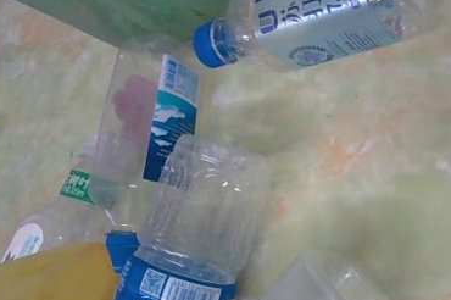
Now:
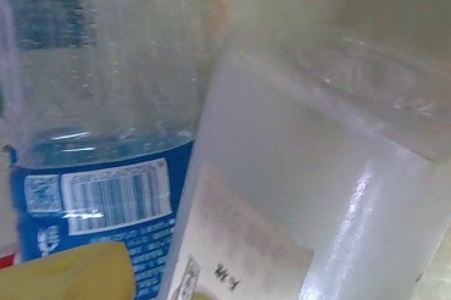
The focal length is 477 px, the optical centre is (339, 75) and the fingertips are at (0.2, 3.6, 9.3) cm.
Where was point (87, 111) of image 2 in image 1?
[195, 245]
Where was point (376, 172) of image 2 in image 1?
out of view
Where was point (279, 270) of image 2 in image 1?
out of view
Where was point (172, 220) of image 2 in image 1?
out of view
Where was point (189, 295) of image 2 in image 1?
out of view
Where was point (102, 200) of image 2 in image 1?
out of view
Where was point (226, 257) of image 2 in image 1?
out of view
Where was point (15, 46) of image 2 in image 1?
[174, 192]
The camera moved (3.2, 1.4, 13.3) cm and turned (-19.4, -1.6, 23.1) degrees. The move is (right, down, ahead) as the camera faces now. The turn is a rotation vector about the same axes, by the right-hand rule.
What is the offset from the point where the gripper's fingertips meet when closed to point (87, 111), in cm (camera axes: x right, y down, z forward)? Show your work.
Match in image 1: (195, 245)
Lens distortion: small
Corrected for the turn = (195, 245) rotated by (19.4, 1.6, -23.1) degrees = (260, 116)
Parallax in x = 260 - 87 = 173 px
Pixels from centre = 260 - 339 = -79 px
Depth = (focal length * move right - pixels from centre * move ahead) / parallax = (477 * 3.2 - (-79) * 13.3) / 173 = (1526.4 - (-1050.7)) / 173 = 2577.1 / 173 = 14.9 cm
Right of the camera = (x - centre x) * depth / focal length = (87 - 339) * 14.9 / 477 = -7.9 cm
Down from the camera = (y - centre y) * depth / focal length = (111 - 75) * 14.9 / 477 = 1.1 cm
From the fingertips = (right, down, depth) - fingertips = (-7.9, 1.1, 14.9) - (0.2, 3.6, 9.3) = (-8.1, -2.5, 5.6) cm
Would closing now pinch that exact spot? no
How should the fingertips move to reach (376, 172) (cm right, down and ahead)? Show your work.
Match in image 1: out of view, so can't triangulate
Depth by eye ≈ 9.0 cm
Right of the camera = (x - centre x) * depth / focal length = (376 - 339) * 9.0 / 477 = 0.7 cm
Down from the camera = (y - centre y) * depth / focal length = (172 - 75) * 9.0 / 477 = 1.8 cm
From the fingertips = (right, down, depth) - fingertips = (0.7, 1.8, 9.0) - (0.2, 3.6, 9.3) = (0.5, -1.8, -0.3) cm
Would closing now pinch that exact spot? maybe
